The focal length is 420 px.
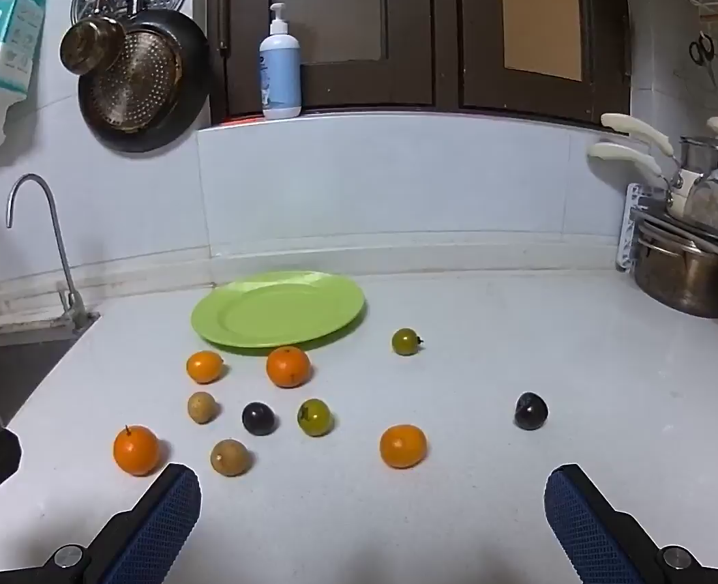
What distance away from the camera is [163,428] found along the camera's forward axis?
331mm

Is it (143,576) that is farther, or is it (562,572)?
(562,572)

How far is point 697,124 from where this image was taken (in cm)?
56.7

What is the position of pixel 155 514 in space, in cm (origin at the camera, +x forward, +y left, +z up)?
(7.7, 4.6, -4.8)

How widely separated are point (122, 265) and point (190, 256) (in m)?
0.129

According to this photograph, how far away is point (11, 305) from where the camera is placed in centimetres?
61.9

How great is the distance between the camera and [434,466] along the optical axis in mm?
285

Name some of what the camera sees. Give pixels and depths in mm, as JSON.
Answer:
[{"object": "dark plum-like fruit", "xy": [530, 410], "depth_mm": 307}]

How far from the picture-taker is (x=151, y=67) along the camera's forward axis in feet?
1.570

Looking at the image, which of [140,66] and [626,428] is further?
[140,66]

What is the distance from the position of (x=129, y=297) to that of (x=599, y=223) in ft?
2.695

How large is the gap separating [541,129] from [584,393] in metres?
0.438

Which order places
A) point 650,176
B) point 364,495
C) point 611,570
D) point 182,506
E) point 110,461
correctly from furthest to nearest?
1. point 650,176
2. point 110,461
3. point 364,495
4. point 182,506
5. point 611,570

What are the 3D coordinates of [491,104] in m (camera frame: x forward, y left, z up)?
(0.637, -0.218, 0.323)

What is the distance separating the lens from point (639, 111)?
2.014 ft

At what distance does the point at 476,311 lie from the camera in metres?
0.524

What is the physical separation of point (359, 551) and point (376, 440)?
10.5cm

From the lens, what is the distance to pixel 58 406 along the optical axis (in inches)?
14.05
